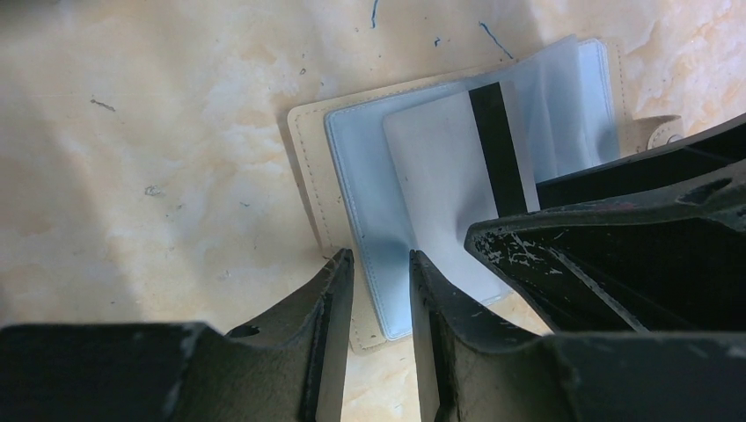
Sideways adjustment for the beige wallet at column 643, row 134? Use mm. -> 134 mm to the right.
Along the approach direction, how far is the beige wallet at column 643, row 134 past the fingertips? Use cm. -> 7.2 cm.
